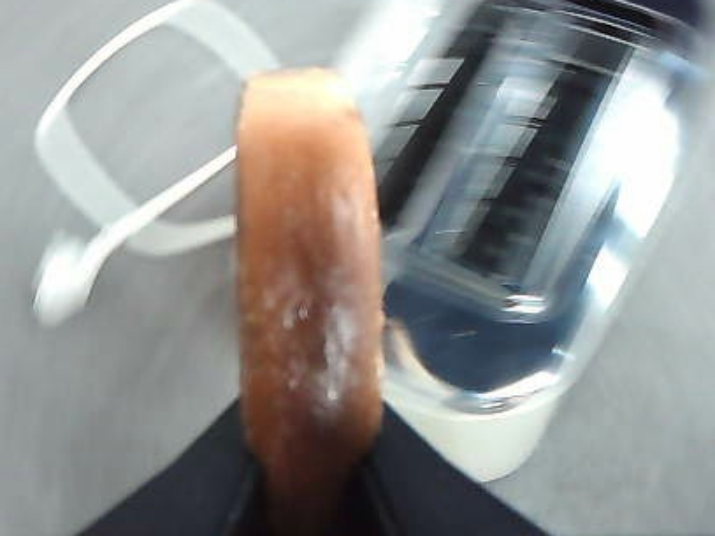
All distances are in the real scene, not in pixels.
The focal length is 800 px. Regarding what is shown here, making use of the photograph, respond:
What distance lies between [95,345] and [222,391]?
0.096m

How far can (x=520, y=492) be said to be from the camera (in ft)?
1.555

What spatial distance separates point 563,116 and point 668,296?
0.666 feet

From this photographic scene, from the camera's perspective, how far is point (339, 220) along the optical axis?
9.4 cm

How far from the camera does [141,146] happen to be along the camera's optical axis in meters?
0.599

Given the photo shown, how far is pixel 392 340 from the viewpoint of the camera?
0.323 meters

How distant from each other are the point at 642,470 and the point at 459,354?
0.211m

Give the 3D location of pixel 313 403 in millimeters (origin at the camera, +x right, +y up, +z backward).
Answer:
(-5, -16, -95)

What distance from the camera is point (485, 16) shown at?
0.400 m

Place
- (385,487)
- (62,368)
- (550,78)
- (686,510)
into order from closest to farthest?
(385,487), (550,78), (686,510), (62,368)

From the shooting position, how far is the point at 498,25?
0.396 metres

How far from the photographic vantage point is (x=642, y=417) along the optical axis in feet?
1.590

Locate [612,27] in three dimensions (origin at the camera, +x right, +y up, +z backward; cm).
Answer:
(11.9, 11.3, -37.8)

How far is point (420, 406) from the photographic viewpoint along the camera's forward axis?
12.66 inches

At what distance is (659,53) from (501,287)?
0.447ft

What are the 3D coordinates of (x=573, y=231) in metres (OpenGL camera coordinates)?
(0.088, 0.015, -0.332)

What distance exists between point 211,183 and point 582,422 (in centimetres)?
29.8

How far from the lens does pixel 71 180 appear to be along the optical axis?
1.940 ft

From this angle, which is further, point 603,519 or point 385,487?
point 603,519

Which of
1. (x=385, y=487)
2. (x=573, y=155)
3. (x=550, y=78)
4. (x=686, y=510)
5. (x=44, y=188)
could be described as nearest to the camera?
(x=385, y=487)

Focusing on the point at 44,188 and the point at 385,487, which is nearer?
the point at 385,487

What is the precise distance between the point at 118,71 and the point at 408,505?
60.8 cm

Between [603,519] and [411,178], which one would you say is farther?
[603,519]
